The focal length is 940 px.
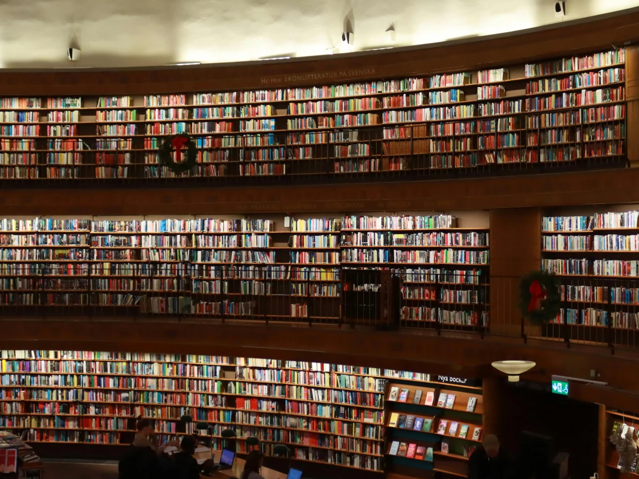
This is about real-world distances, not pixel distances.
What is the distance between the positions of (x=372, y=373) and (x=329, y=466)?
135 cm

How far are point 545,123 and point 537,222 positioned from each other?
1.12 m

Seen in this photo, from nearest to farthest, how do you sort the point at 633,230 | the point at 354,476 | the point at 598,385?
1. the point at 598,385
2. the point at 633,230
3. the point at 354,476

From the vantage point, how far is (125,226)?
43.0ft

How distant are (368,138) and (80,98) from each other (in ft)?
13.9

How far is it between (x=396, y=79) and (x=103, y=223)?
4.56m

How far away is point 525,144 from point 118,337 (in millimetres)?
5746

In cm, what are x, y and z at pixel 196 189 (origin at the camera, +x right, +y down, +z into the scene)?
(-157, -64, 1239)

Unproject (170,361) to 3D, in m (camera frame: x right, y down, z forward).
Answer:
(-1.97, 1.63, 12.79)

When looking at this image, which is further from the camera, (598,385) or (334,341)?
(334,341)

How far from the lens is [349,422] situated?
11.4 metres

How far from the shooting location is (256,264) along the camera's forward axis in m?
12.3

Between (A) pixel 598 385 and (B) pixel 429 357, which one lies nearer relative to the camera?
(A) pixel 598 385

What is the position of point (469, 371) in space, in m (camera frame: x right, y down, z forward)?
(1.54, 1.35, 9.46)

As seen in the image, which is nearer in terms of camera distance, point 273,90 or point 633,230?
point 633,230

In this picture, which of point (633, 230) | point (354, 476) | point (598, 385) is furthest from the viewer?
point (354, 476)

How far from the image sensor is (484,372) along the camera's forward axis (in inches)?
372

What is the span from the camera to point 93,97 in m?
13.3

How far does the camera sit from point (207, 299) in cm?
1275

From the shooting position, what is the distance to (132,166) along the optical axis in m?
13.1

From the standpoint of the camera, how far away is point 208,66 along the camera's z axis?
12527 mm

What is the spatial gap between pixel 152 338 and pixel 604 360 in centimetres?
626

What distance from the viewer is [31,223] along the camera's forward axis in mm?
13370
